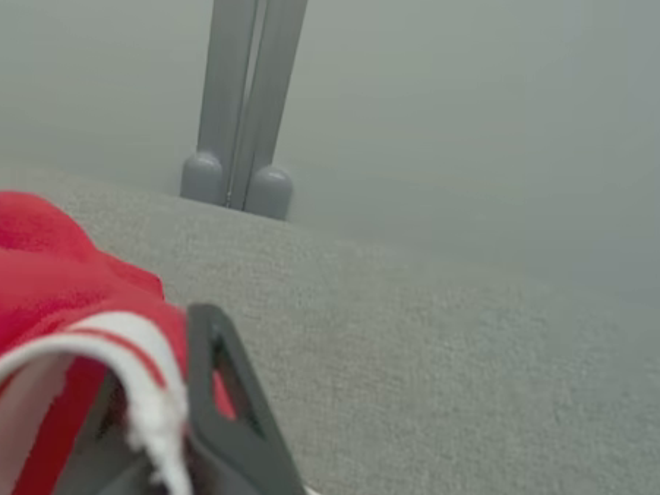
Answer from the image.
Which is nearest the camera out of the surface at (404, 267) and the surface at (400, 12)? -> the surface at (404, 267)
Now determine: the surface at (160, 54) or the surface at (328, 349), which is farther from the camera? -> the surface at (160, 54)
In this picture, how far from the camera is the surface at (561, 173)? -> 67.5 centimeters
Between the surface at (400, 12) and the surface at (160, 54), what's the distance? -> 20.6 centimeters
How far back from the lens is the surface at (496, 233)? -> 71.3 centimeters
